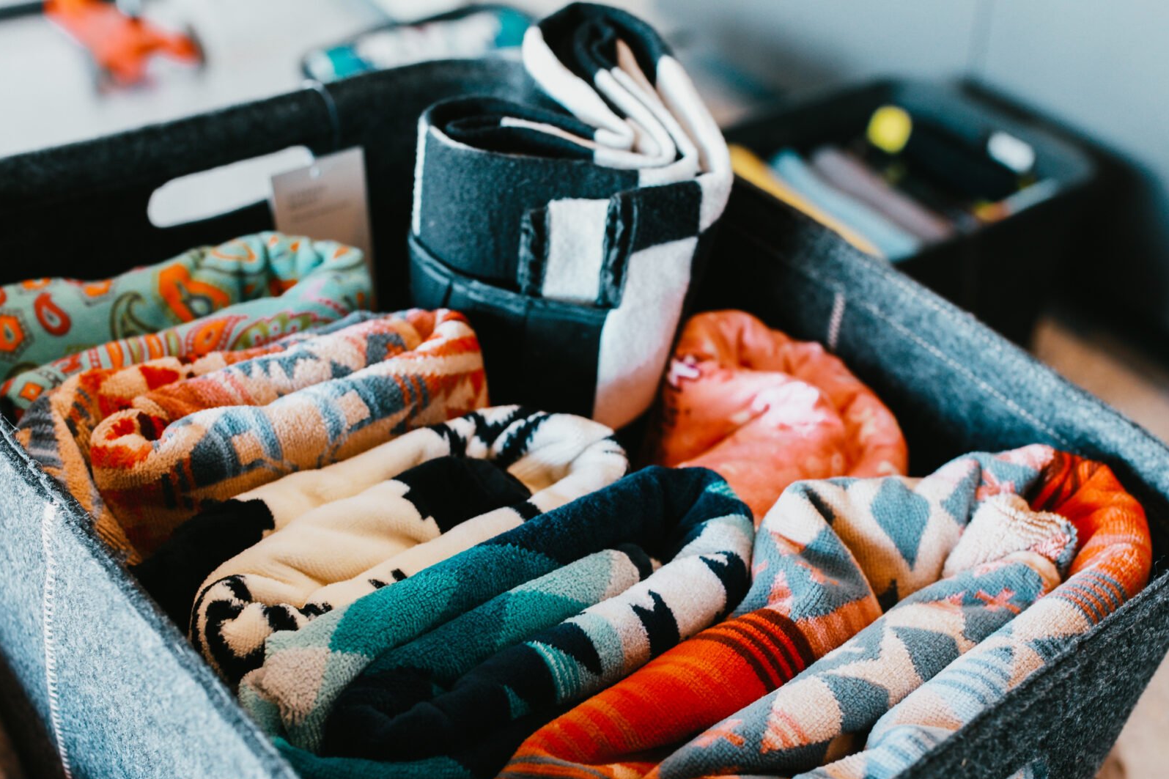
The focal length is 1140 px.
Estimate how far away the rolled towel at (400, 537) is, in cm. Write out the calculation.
Opposite edges: (189, 639), (593, 421)
Physical span ≈ 21.2 cm
Apparent span = sqrt((593 - 189)^2 + (639 - 421)^2) = 459 px
Distance from the camera = focal length * physical span / apparent span = 1140 * 21.2 / 459 = 52.7 cm
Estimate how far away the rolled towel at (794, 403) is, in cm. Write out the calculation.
Opposite edges: (652, 435), (903, 435)
Physical span ≈ 15.1 cm
Apparent span = 903 - 652 = 251 px
Distance from the camera = focal length * physical span / apparent span = 1140 * 15.1 / 251 = 68.6 cm
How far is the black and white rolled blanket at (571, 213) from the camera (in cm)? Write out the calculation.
Opposite edges: (590, 2), (593, 419)
Physical span ≈ 24.5 cm
Apparent span = sqrt((593 - 590)^2 + (419 - 2)^2) = 417 px
Distance from the camera = focal length * physical span / apparent span = 1140 * 24.5 / 417 = 67.0 cm
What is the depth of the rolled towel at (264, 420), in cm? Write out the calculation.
Opposite edges: (100, 495), (473, 329)
Physical span ≈ 20.4 cm
Apparent span = sqrt((473 - 100)^2 + (495 - 329)^2) = 408 px
Distance from the camera = focal length * physical span / apparent span = 1140 * 20.4 / 408 = 57.0 cm
